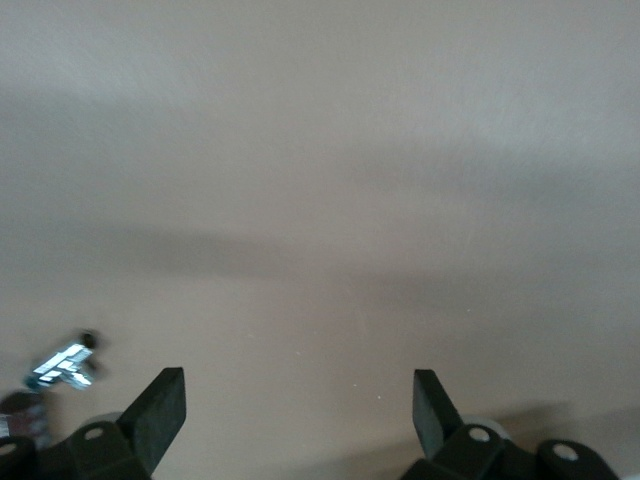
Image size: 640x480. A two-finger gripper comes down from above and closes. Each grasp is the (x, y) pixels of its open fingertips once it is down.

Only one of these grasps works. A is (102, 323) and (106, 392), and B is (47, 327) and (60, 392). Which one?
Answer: B

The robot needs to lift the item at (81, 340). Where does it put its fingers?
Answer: [[46, 340], [106, 384]]

